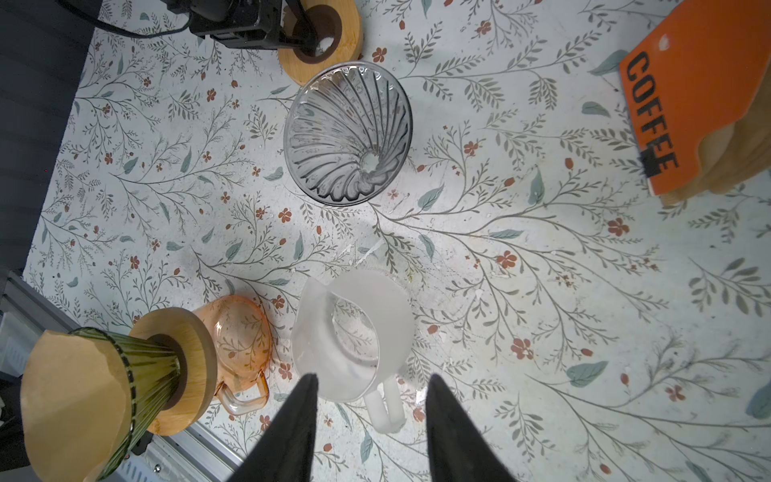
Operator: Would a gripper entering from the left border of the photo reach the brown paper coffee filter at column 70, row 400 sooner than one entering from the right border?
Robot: Yes.
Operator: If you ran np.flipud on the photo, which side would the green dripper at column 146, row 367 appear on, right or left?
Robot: Left.
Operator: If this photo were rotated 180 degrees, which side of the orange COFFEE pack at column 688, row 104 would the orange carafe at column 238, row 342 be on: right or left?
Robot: Right.
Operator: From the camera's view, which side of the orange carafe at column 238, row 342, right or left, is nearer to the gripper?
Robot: Right.
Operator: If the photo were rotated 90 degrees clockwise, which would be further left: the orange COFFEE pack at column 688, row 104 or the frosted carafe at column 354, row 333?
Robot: The frosted carafe.
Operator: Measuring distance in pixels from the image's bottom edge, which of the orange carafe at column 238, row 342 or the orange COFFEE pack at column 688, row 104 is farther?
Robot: The orange COFFEE pack.
